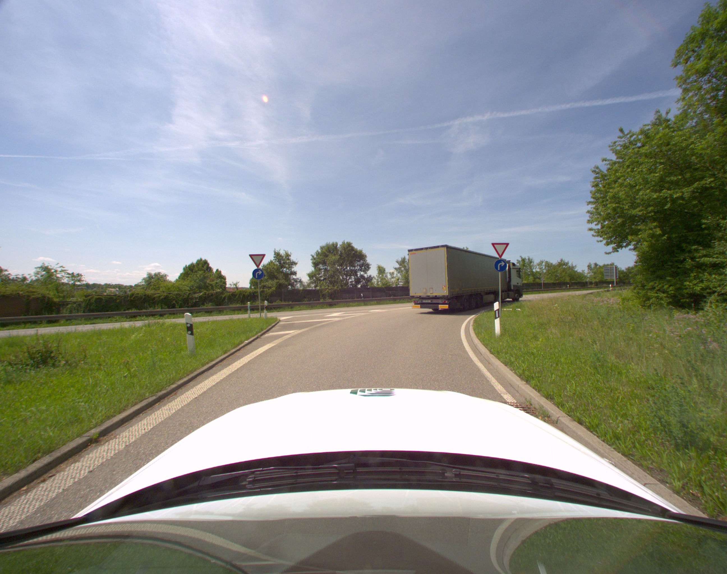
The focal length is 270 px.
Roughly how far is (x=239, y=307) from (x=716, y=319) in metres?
27.0

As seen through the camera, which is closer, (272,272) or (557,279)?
(272,272)

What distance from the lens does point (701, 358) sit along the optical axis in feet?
13.3

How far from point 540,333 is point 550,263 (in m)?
60.5

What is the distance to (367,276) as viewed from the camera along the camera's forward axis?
43.8 metres

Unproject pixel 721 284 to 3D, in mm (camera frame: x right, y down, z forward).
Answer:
(12970, -28, 10002)

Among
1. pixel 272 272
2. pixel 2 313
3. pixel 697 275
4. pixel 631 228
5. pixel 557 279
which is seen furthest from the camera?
pixel 557 279

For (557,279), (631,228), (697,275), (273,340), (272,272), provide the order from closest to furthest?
(273,340)
(697,275)
(631,228)
(272,272)
(557,279)

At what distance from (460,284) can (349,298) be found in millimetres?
15889

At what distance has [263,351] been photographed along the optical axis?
6640mm

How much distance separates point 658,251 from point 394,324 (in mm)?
12797

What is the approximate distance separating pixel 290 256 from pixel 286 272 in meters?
2.57

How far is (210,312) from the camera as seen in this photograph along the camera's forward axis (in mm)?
23364

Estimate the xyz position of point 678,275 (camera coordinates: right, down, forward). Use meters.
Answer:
(13.77, -0.45, 12.10)

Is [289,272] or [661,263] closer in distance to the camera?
[661,263]

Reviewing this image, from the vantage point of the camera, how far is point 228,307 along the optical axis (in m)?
23.2

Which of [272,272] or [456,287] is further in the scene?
[272,272]

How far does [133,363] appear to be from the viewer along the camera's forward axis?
5103mm

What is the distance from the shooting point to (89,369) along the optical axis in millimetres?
4848

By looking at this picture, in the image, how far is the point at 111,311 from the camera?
67.6 feet

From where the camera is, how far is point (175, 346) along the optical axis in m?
6.41

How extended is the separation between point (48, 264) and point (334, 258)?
27.6m

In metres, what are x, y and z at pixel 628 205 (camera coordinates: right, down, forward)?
(11.85, -3.60, 12.42)
